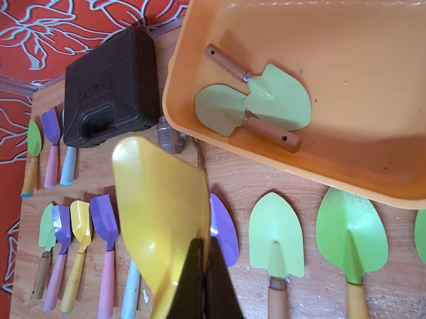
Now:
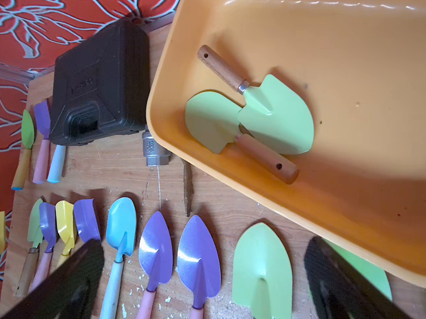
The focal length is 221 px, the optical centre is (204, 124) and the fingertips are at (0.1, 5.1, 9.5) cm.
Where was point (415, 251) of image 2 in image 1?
[401, 190]
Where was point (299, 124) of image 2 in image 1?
[297, 104]
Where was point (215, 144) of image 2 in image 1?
[225, 128]
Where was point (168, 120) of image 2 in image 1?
[181, 111]
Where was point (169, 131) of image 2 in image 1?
[183, 120]
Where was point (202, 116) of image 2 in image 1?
[211, 106]
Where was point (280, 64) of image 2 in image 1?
[278, 55]
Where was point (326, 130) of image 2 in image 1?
[319, 107]
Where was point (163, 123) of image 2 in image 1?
[178, 114]
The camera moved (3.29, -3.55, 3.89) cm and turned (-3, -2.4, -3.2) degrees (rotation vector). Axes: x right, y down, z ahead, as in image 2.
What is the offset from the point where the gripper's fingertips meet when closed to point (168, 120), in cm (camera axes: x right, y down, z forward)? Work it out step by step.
Same point in image 1: (181, 111)
Lens distortion: small
Without the rotation = (181, 111) rotated by (3, 2.4, 3.2) degrees = (191, 98)
Disparity in x = 191 − 168 = 23 px
Pixels from centre = 191 − 204 = -13 px
Depth = (focal length × move right − pixels from centre × move ahead) / disparity = (221 × 3.29 − (-13) × 3.89) / 23 = (727.09 − (-50.57)) / 23 = 777.66 / 23 = 33.8 cm
Right of the camera = (x − centre x) × depth / focal length = (168 − 204) × 33.8 / 221 = -5.5 cm
Down from the camera = (y − centre y) × depth / focal length = (120 − 124) × 33.8 / 221 = -0.6 cm
From the fingertips = (right, down, depth) − fingertips = (-5.5, -0.6, 33.8) − (0.1, 5.1, 9.5) = (-5.6, -5.7, 24.3) cm
Between the fingers? no
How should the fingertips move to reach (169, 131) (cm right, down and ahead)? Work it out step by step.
Same point in image 1: (183, 120)
Lens distortion: small
Without the rotation = (183, 120) rotated by (3, 2.4, 3.2) degrees = (193, 108)
Disparity in x = 193 − 169 = 24 px
Pixels from centre = 193 − 204 = -11 px
Depth = (focal length × move right − pixels from centre × move ahead) / disparity = (221 × 3.29 − (-11) × 3.89) / 24 = (727.09 − (-42.79)) / 24 = 769.88 / 24 = 32.1 cm
Right of the camera ≈ -5.2 cm
Down from the camera ≈ 0.9 cm
From the fingertips = (right, down, depth) − fingertips = (-5.2, 0.9, 32.1) − (0.1, 5.1, 9.5) = (-5.3, -4.2, 22.6) cm
Between the fingers? no
